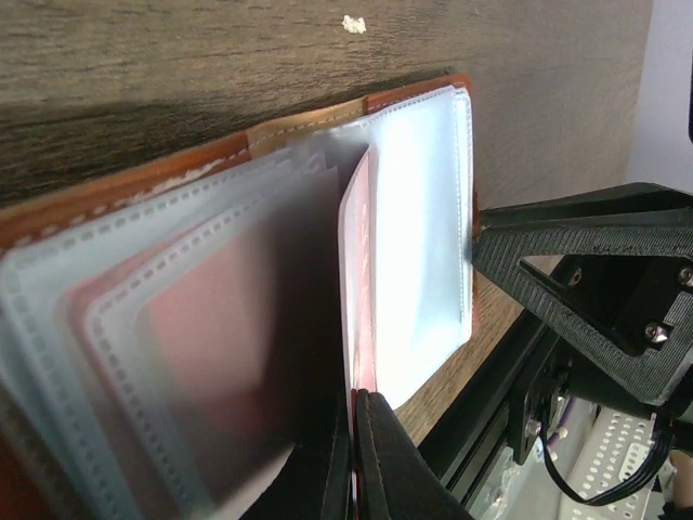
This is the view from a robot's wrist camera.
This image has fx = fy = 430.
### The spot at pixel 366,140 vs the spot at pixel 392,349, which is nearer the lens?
spot at pixel 366,140

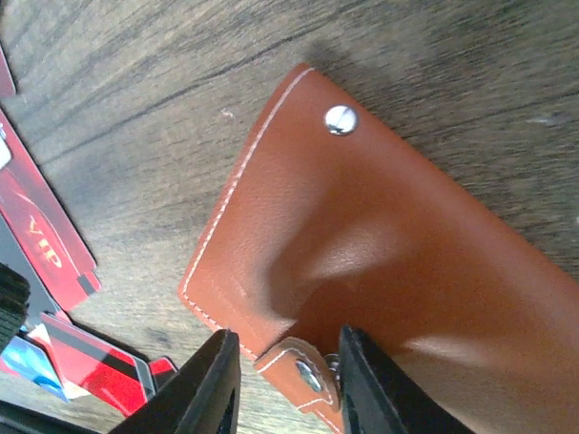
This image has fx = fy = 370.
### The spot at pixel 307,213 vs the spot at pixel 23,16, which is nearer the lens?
spot at pixel 307,213

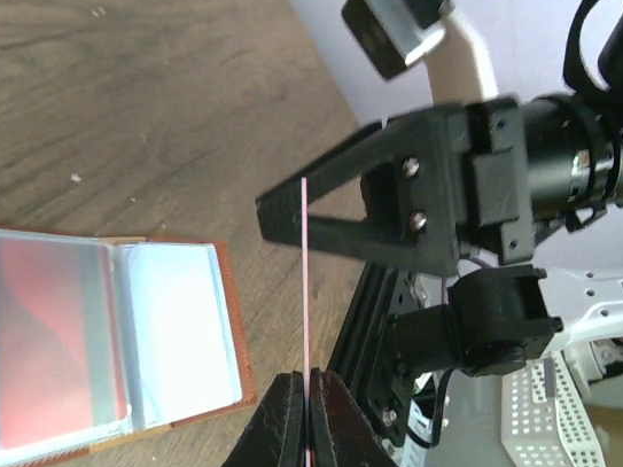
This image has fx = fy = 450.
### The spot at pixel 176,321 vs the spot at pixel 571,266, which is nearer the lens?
spot at pixel 176,321

